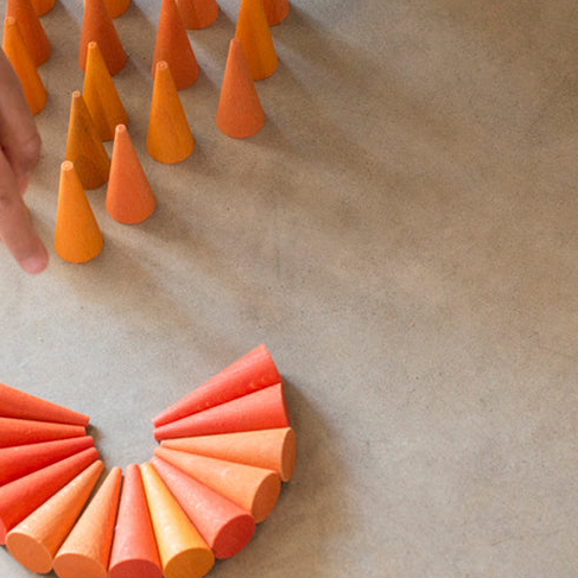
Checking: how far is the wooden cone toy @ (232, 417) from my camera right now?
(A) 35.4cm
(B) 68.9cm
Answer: B
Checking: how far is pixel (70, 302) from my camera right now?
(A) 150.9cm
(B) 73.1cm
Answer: B
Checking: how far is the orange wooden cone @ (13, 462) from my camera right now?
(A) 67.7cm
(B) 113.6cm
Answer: A
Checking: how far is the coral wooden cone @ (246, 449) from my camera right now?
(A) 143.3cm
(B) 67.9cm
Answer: B
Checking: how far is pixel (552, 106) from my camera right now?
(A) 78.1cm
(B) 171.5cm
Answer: A
